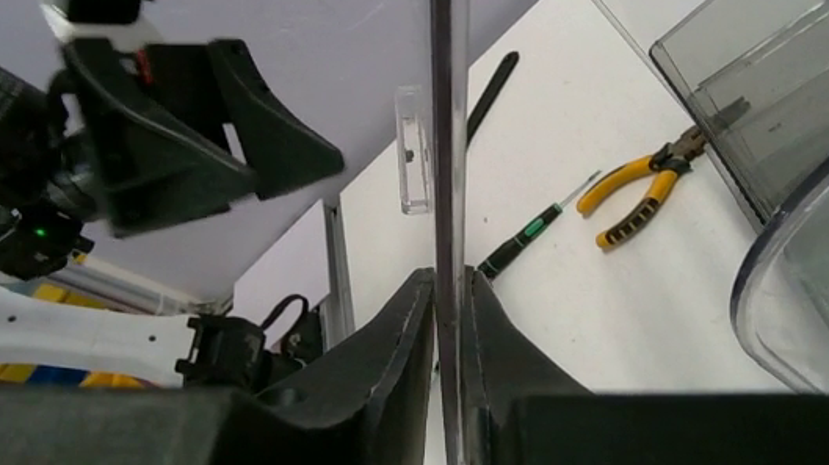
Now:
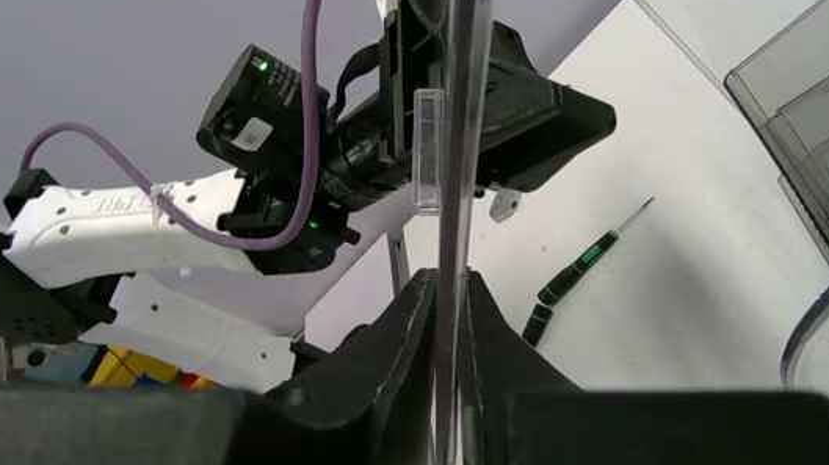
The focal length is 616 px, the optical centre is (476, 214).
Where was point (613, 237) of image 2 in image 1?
[557, 210]
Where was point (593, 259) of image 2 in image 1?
[535, 232]
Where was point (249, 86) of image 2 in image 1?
moved
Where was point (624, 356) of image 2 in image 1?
[565, 330]
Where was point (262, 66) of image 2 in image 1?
moved
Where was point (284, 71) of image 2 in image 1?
moved
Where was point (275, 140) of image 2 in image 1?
moved
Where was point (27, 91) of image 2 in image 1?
out of view
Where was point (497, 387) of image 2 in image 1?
on the gripper
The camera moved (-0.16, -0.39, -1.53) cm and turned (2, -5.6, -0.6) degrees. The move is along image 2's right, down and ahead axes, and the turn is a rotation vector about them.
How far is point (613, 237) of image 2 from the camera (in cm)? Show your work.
Same point in image 1: (557, 210)
Lens distortion: small
Without the rotation = (557, 210) rotated by (-2, 5.6, 0.6) degrees = (619, 233)
Parallax in x = 619 - 613 = 6 px, too small to triangulate
Depth ≈ 58.8 cm
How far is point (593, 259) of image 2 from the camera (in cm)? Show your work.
Same point in image 1: (535, 232)
Lens distortion: small
Without the rotation = (535, 232) rotated by (-2, 5.6, 0.6) degrees = (596, 255)
Parallax in y = 255 - 259 = -4 px, too small to triangulate
Depth ≈ 59.5 cm
